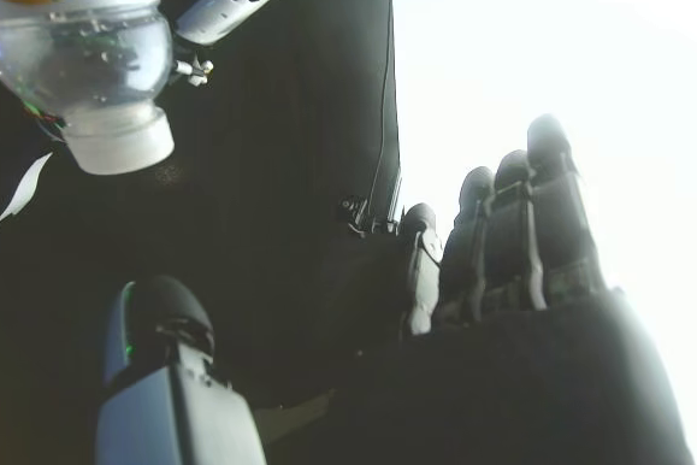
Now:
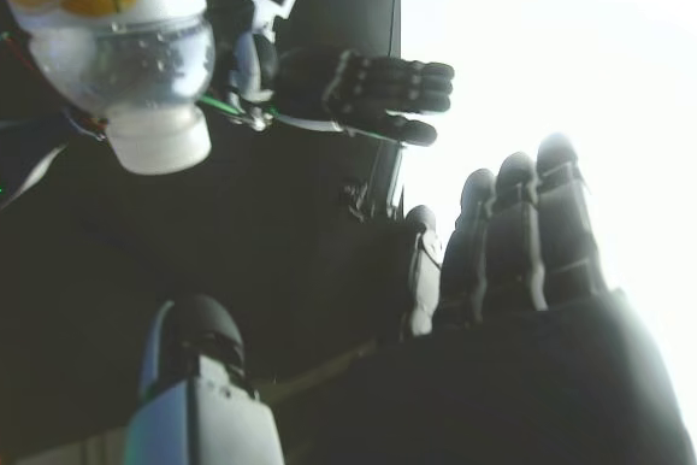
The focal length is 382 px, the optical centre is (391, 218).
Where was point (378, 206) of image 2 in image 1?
[379, 221]
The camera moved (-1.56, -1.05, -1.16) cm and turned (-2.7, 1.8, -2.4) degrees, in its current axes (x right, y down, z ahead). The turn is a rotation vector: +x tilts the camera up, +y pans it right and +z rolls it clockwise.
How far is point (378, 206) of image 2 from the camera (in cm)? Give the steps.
Match in image 1: (379, 221)
Lens distortion: small
With the camera's turn undone = (379, 221) rotated by (2.7, -1.8, 2.4) degrees = (367, 202)
Shift in x = 367 − 378 = -11 px
Pixels from centre = 367 − 391 = -24 px
Depth = (focal length × move right − pixels from centre × move ahead) ÷ shift = (382 × (-1.56) − (-24) × (-1.16)) ÷ (-11) = (-595.92 − 27.84) ÷ (-11) = -623.76 ÷ (-11) = 56.7 cm
